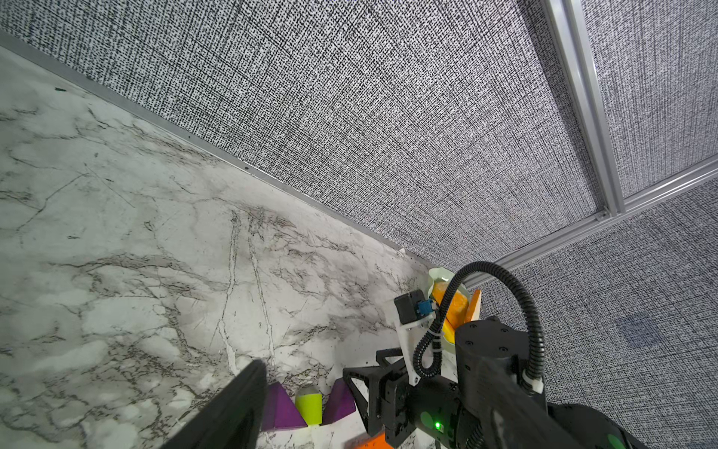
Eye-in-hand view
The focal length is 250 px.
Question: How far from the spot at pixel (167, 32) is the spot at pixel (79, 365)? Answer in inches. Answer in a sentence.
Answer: distance from the spot at pixel (79, 365) to the spot at pixel (167, 32) is roughly 13.8 inches

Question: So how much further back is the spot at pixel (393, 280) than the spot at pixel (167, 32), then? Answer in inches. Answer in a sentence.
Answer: Relative to the spot at pixel (167, 32), the spot at pixel (393, 280) is further back by 10.5 inches.

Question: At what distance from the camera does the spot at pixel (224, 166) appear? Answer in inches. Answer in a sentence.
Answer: The camera sees the spot at pixel (224, 166) at a depth of 15.5 inches.

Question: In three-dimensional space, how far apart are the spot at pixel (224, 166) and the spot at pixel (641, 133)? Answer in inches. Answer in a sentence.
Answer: distance from the spot at pixel (224, 166) to the spot at pixel (641, 133) is roughly 31.4 inches

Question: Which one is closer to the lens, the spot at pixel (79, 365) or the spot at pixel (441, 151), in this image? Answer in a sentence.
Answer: Between the spot at pixel (79, 365) and the spot at pixel (441, 151), the one closer to the camera is the spot at pixel (79, 365).

